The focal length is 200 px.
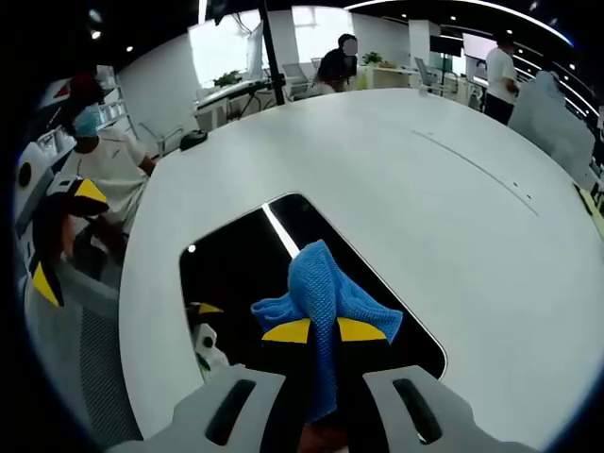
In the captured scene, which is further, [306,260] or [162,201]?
[162,201]

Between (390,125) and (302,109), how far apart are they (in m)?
0.28

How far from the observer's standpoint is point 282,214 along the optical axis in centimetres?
21.2

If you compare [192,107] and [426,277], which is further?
[192,107]

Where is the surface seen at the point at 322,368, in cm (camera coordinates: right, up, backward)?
(0.5, -7.6, -9.1)

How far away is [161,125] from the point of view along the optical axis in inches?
89.56

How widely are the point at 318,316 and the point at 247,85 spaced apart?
2.385ft

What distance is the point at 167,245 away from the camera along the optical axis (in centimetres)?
21.2

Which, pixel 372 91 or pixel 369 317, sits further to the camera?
pixel 372 91

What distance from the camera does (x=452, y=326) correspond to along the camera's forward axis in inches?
4.48

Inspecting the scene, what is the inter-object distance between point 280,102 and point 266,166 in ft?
2.21

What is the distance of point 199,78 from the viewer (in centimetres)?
220.1

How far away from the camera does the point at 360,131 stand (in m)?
0.35

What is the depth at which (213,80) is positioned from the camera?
1873 mm

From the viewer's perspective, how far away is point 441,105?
0.53 meters

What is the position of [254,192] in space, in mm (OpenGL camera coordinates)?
(-77, 51, -253)

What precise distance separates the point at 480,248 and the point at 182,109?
376.6 centimetres

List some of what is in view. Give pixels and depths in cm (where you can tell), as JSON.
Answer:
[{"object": "cleaning cloth", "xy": [325, 316], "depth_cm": 10.7}, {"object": "pale shirt", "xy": [109, 175]}, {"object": "mirror", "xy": [245, 273]}]
